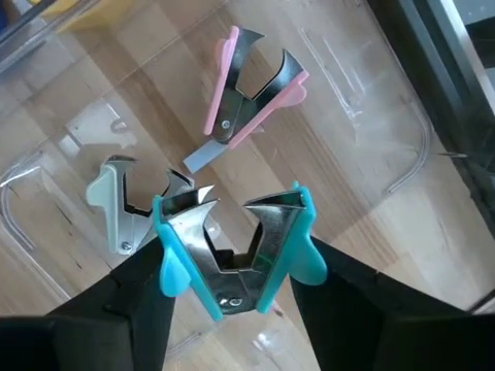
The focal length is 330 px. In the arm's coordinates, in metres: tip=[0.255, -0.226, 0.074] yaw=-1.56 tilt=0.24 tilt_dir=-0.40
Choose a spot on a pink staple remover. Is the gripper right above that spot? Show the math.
Pink staple remover: at (238, 112)
Spot straight below the gripper: (236, 241)
Gap right in the image ≈ 0.014 m
Gap up in the image ≈ 0.047 m
Image right, in the arm's axes = (cos(yaw), sin(yaw)) = (cos(-1.56), sin(-1.56)) = (0.011, -1.000)
Image up, in the arm's axes = (-sin(yaw), cos(yaw)) = (1.000, 0.011)
Move = gap right * image right + gap up * image up = 0.014 * (0.011, -1.000) + 0.047 * (1.000, 0.011) = (0.047, -0.013) m
Goal = tip + move = (0.255, -0.226) + (0.047, -0.013) = (0.302, -0.239) m
Length of the move = sqrt(0.047^2 + (-0.013)^2) = 0.049 m
Lined up (within 0.02 m)? 0.049 >= 0.02, so no
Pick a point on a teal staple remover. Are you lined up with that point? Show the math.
Teal staple remover: at (234, 279)
Spot straight below the gripper: (236, 241)
Gap right in the image ≈ -0.004 m
Gap up in the image ≈ -0.006 m
Image right, in the arm's axes = (cos(yaw), sin(yaw)) = (cos(-1.56), sin(-1.56)) = (0.011, -1.000)
Image up, in the arm's axes = (-sin(yaw), cos(yaw)) = (1.000, 0.011)
Move = gap right * image right + gap up * image up = -0.004 * (0.011, -1.000) + (-0.006) * (1.000, 0.011) = (-0.006, 0.004) m
Goal = tip + move = (0.255, -0.226) + (-0.006, 0.004) = (0.249, -0.222) m
Length of the move = sqrt((-0.006)^2 + 0.004^2) = 0.007 m
Lined up (within 0.02 m)? 0.007 < 0.02, so yes
